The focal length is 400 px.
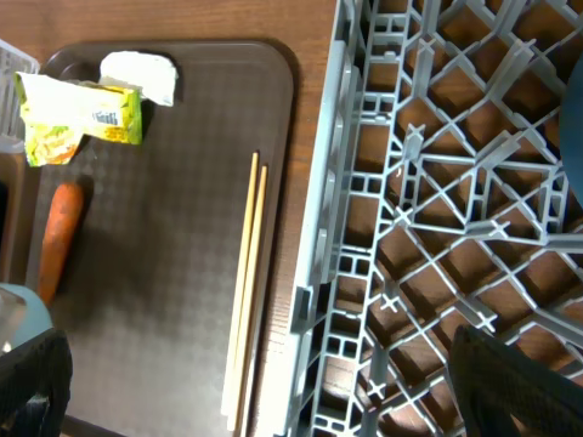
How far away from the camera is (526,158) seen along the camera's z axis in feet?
0.997

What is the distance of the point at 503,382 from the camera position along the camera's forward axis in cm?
7.4

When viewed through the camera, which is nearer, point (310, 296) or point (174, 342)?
point (310, 296)

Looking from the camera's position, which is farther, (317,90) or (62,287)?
(62,287)

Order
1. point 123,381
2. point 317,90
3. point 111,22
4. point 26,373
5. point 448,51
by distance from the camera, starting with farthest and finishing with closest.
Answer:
point 111,22 > point 123,381 > point 317,90 > point 448,51 > point 26,373

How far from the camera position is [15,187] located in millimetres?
436

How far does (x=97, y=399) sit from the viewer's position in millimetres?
391

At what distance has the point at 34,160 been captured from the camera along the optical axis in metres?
0.403

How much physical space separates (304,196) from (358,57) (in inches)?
4.78

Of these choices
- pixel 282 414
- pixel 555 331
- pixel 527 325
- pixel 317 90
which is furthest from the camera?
pixel 317 90

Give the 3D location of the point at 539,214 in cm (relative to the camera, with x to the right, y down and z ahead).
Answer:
(18.0, -0.3, 29.7)

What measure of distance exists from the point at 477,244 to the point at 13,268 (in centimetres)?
47.6

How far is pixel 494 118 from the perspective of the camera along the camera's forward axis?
1.032 ft

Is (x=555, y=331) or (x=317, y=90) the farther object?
(x=317, y=90)

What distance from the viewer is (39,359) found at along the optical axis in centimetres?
7.6

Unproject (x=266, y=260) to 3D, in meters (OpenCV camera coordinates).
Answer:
(-0.023, 0.037, 0.352)

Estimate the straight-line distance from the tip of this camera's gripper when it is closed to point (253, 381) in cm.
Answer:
27.9

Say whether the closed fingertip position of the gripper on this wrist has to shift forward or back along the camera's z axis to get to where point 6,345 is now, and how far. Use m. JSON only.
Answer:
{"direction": "forward", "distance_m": 0.136}

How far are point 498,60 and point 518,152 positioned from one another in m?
0.076

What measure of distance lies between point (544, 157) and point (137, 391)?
1.342 ft

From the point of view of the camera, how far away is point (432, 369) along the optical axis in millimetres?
318

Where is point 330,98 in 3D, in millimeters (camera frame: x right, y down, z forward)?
(25, -76, 253)

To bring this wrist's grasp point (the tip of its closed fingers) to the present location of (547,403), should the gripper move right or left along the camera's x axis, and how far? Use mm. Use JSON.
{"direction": "right", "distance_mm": 49}

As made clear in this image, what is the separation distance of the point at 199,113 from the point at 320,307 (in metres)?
0.216

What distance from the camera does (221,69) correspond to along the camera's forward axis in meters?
0.376

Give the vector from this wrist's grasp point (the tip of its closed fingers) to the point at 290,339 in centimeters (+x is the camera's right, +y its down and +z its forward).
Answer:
(0.6, 4.2, 15.4)

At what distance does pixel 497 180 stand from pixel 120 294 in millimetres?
355
